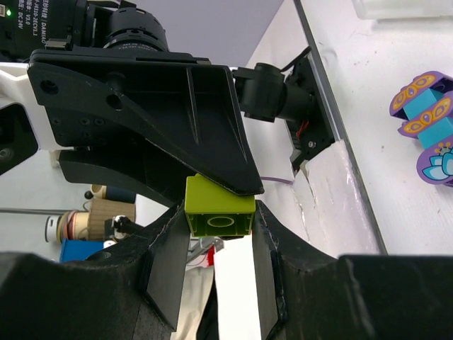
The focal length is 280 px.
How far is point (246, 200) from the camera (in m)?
0.130
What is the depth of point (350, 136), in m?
0.418
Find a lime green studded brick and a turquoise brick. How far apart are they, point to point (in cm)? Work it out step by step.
Lime green studded brick: pixel (216, 212), depth ≈ 12.4 cm
Turquoise brick: pixel (428, 98), depth ≈ 28.4 cm
Offset in the image plane ≈ 23.0 cm
Depth offset = 28.4 - 12.4 = 16.0 cm
Distance = sqrt(offset in the image plane^2 + depth offset^2) = sqrt(23.0^2 + 16.0^2) = 28.0 cm
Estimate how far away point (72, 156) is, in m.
0.173
